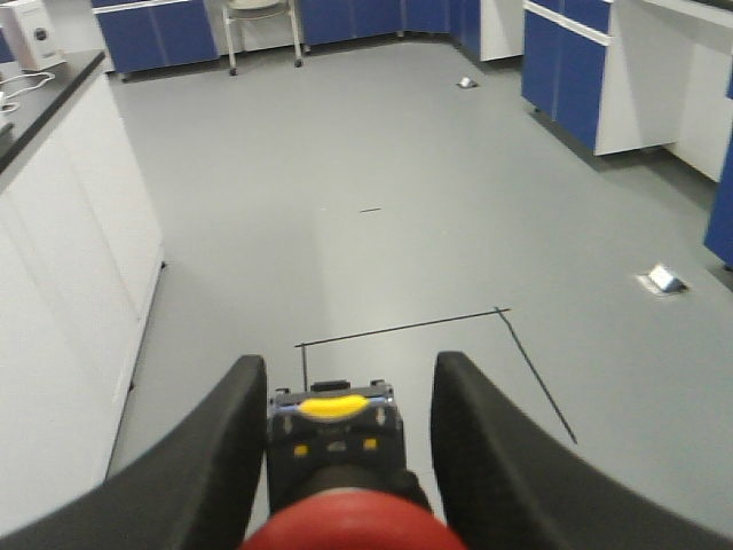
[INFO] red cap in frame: True
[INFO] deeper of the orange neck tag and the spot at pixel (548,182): No orange neck tag in this image
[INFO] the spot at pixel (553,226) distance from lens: 2.03 m
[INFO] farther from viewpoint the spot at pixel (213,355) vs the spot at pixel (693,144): The spot at pixel (693,144)
